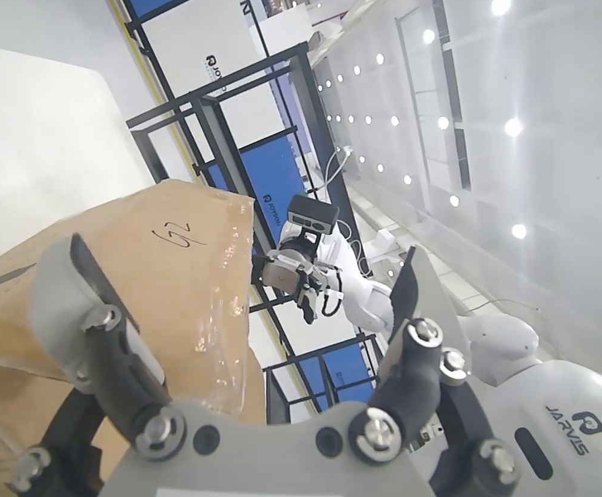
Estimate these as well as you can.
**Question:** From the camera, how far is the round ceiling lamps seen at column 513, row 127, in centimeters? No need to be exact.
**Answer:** Around 407 centimeters.

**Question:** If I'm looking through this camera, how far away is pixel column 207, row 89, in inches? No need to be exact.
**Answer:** Looks like 31 inches.

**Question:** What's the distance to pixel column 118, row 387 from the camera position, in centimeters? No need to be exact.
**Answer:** About 6 centimeters.

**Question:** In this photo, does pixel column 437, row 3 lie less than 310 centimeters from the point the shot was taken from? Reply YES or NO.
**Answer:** NO

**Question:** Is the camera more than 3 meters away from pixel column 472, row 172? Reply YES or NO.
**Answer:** YES

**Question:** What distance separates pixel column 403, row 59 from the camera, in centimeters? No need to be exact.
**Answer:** I'd estimate 480 centimeters.

